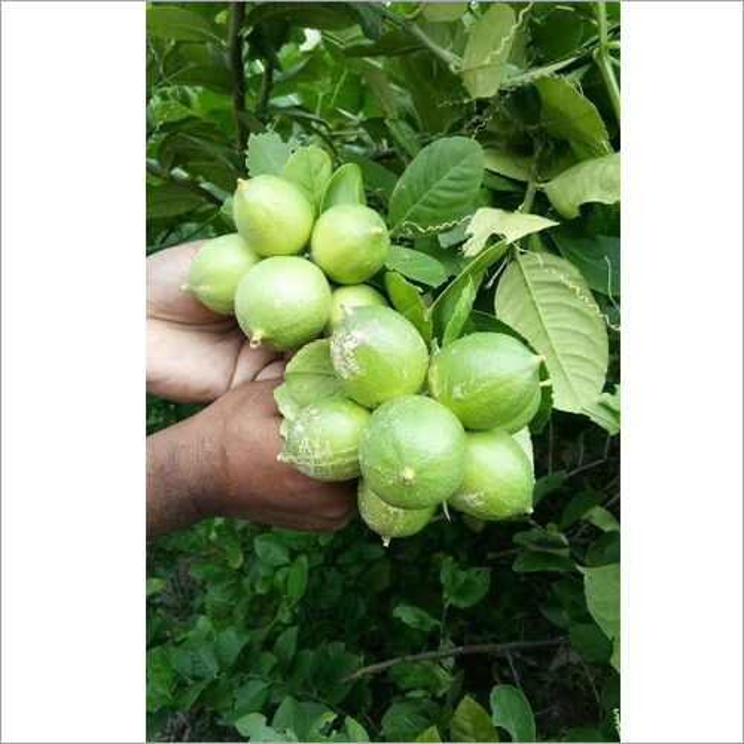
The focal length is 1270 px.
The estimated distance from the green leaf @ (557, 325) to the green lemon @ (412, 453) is 171 millimeters.
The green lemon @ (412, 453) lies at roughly 545 millimeters from the camera.
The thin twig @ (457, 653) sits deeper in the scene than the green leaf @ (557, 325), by 286 millimeters.
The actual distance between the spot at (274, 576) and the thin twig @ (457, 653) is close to 167 millimeters.
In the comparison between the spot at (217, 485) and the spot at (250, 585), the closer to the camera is the spot at (217, 485).
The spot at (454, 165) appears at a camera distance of 668 millimeters.
